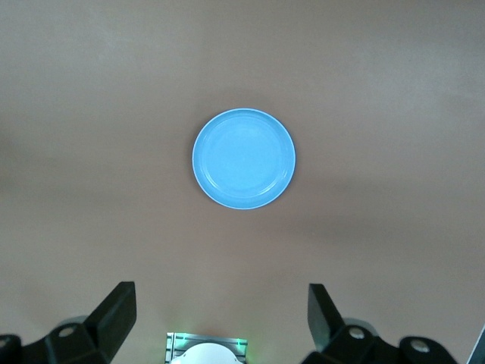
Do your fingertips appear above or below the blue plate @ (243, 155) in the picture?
below
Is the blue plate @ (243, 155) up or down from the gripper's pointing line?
up
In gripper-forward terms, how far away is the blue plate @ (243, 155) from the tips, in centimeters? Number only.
42.3
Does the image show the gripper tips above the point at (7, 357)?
yes
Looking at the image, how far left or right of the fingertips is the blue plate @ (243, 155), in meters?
0.013 to the right
